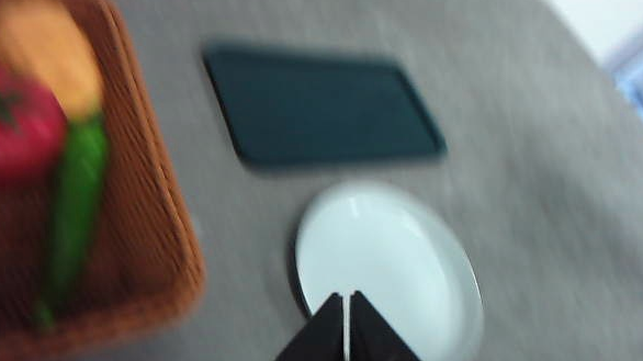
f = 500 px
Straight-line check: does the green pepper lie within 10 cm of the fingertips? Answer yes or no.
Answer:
No.
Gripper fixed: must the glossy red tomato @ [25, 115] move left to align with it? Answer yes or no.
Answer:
No.
